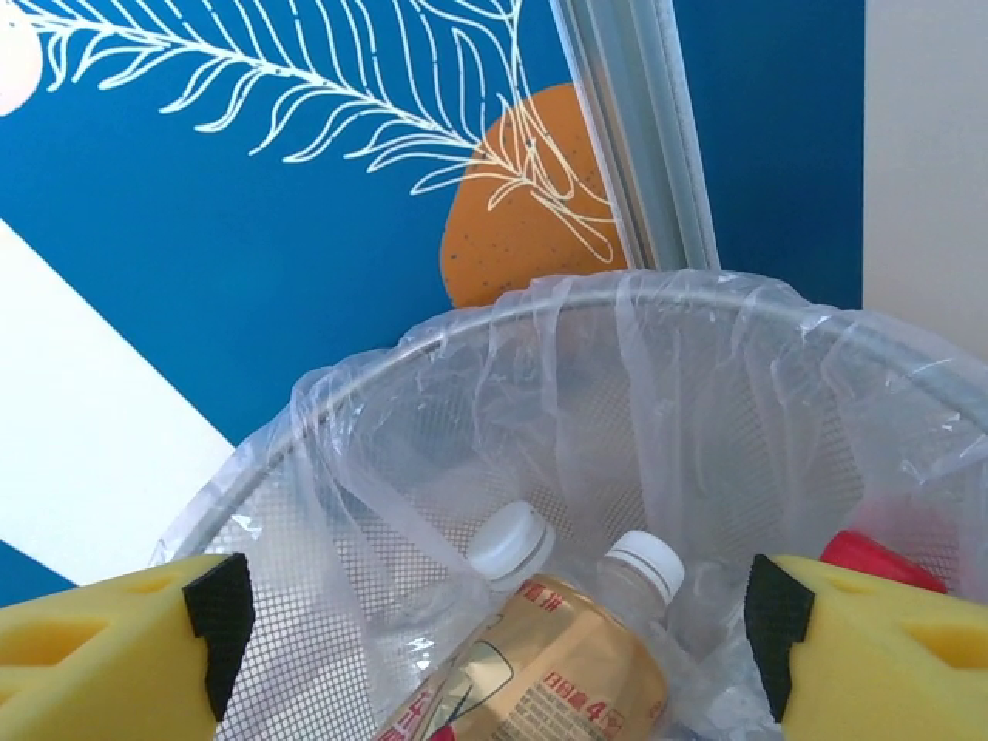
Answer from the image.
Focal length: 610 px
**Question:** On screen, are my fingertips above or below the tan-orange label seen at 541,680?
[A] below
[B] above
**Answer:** B

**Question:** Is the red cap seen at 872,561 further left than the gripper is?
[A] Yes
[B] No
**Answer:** B

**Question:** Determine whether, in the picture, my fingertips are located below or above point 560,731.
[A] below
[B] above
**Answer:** B

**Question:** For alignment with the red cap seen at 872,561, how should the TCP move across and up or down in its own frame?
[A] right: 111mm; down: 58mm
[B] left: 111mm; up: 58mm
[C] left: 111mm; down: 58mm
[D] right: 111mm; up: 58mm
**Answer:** A

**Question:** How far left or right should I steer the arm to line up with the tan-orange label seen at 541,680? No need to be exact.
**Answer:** Right: 14mm.

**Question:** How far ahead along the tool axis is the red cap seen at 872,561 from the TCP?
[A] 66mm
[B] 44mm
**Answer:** A

